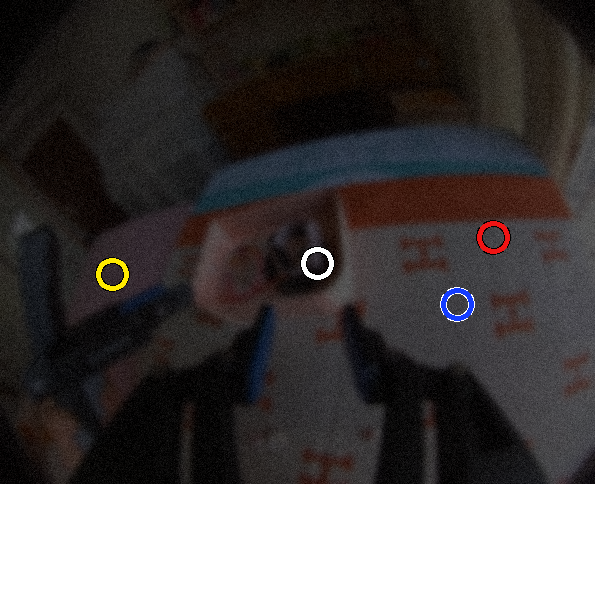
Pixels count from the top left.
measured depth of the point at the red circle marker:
7 inches.
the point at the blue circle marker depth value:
7 inches.
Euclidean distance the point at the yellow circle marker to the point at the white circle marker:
42 inches.
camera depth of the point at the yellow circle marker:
30 inches.
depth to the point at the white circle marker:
9 inches.
